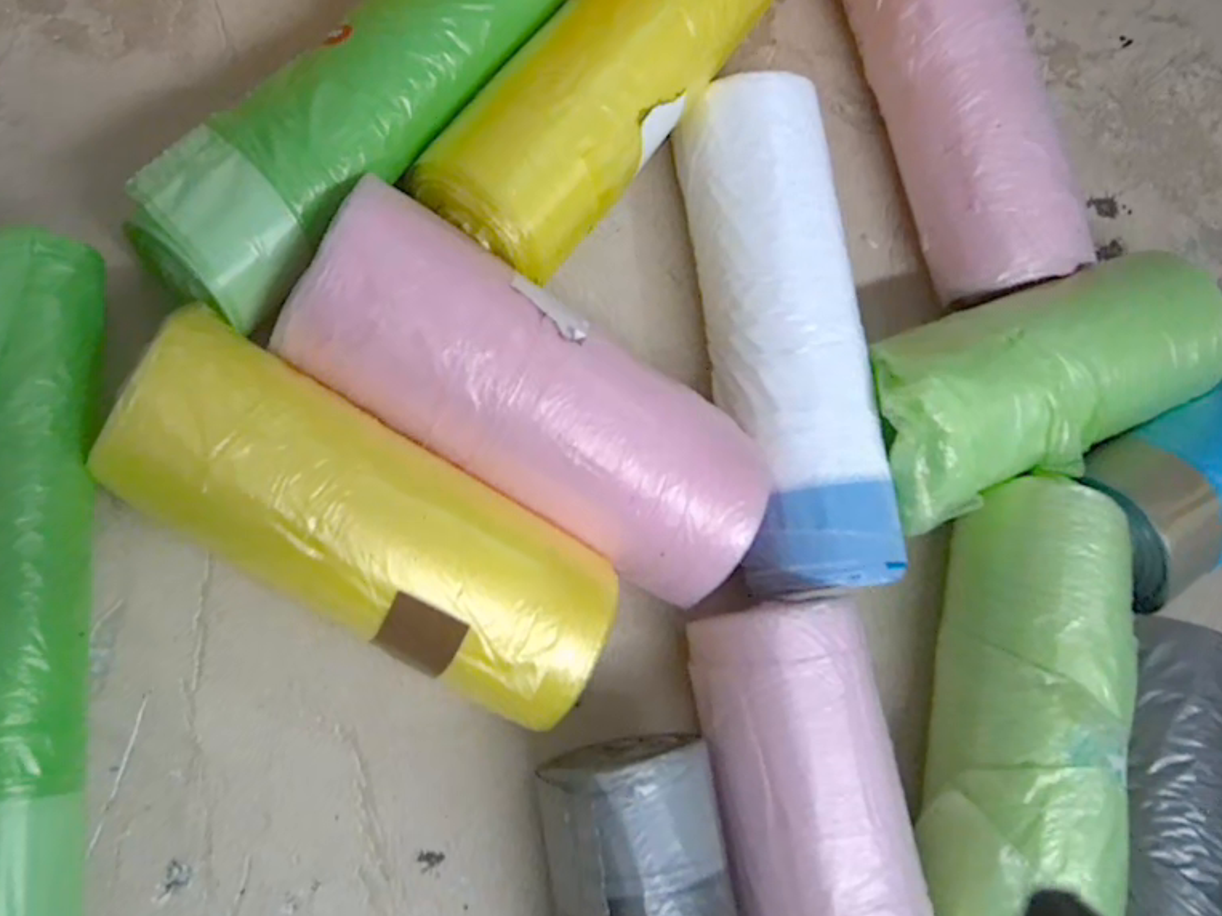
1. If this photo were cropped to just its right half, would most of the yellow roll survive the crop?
no
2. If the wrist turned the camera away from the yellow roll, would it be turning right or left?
right
